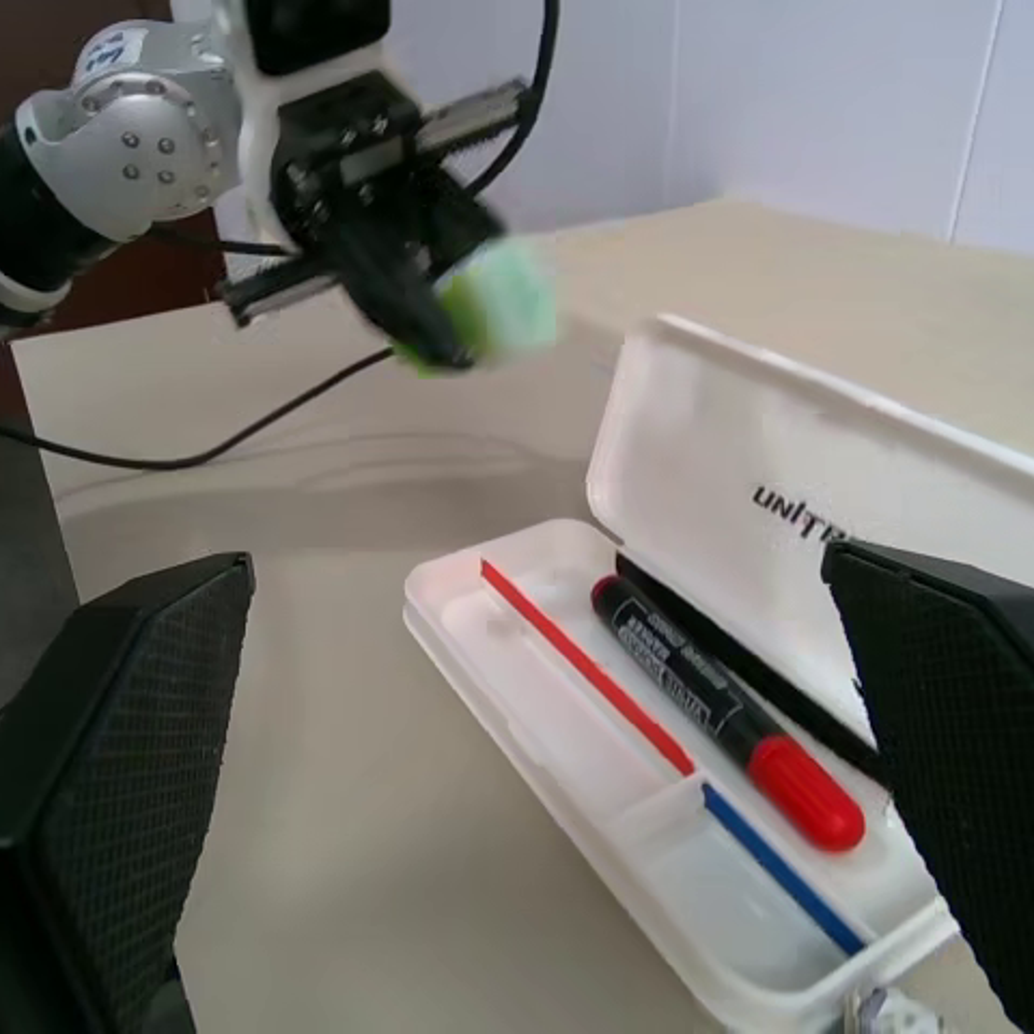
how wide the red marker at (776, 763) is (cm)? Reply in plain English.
roughly 1.6cm
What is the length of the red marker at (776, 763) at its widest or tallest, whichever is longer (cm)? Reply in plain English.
11.8cm, roughly.
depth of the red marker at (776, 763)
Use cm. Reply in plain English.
About 23.3cm.
